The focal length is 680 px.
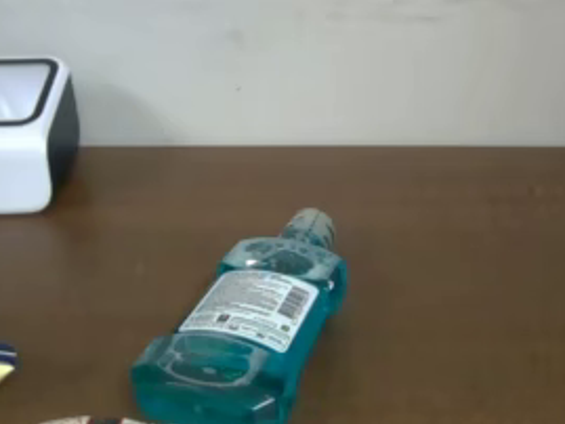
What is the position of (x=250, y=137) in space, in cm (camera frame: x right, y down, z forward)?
(-2.9, -6.9, 64.2)

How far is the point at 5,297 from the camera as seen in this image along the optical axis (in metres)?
0.44

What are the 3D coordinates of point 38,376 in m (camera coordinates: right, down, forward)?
(-0.130, 0.089, 0.372)

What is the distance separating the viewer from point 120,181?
22.95 inches

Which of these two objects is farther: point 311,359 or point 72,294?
point 72,294

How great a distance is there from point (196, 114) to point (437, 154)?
0.733 feet

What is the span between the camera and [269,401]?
0.31 m

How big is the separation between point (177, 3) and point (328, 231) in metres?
0.27

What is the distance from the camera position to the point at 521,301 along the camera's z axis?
41.2 centimetres

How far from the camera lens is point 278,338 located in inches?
13.21

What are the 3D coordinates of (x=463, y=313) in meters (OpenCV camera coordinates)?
(0.109, 0.061, 0.404)

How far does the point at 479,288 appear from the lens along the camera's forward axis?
425 mm

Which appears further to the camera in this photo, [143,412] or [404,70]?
[404,70]

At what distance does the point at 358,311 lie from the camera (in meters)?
0.41

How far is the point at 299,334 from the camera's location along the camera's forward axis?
0.34m

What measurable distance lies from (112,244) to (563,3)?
0.41 m

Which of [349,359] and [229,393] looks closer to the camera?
[229,393]

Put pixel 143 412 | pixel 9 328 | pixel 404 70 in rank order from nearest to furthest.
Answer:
1. pixel 143 412
2. pixel 9 328
3. pixel 404 70

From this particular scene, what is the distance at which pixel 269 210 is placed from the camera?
52.8cm

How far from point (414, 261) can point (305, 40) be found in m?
0.24

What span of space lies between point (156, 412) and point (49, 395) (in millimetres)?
69

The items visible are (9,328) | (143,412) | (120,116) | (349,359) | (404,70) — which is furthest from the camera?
(120,116)

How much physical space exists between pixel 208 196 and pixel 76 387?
224 mm
